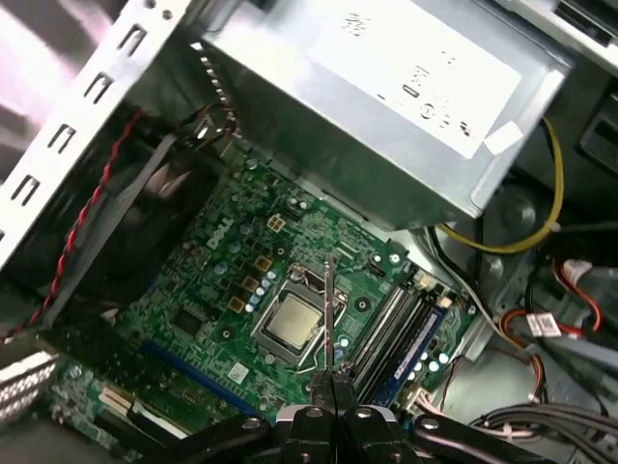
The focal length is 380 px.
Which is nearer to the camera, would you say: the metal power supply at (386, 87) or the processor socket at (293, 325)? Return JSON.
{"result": "metal power supply"}
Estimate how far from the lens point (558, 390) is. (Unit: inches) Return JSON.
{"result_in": 9.9}
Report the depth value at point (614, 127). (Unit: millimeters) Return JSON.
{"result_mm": 162}
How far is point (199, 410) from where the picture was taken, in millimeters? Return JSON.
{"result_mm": 244}
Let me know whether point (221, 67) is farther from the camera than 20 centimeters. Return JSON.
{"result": false}
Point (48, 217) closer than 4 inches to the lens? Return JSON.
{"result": false}
